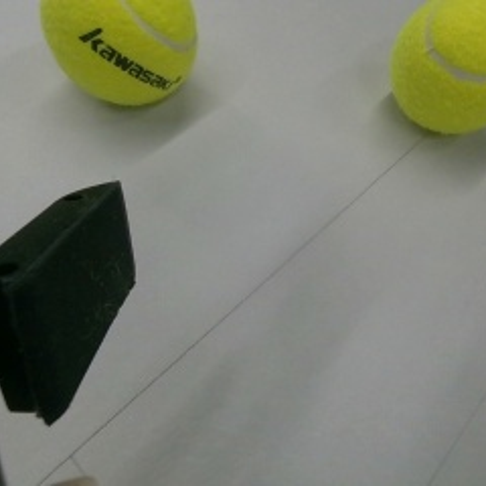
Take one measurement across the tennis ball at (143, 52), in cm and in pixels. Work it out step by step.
Actual size ≈ 5.9 cm
Edges: (53, 52), (195, 52)
Size in the image = 195 - 53 = 142 px
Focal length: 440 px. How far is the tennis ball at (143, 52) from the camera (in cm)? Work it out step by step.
Distance = focal length · actual size / size in the image = 440 · 5.9 / 142 = 18.3 cm
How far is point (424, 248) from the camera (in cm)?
19.8
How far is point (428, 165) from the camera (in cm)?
22.4
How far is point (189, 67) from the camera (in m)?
0.207
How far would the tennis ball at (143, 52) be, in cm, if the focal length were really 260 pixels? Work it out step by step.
Distance = focal length · actual size / size in the image = 260 · 5.9 / 142 = 10.8 cm
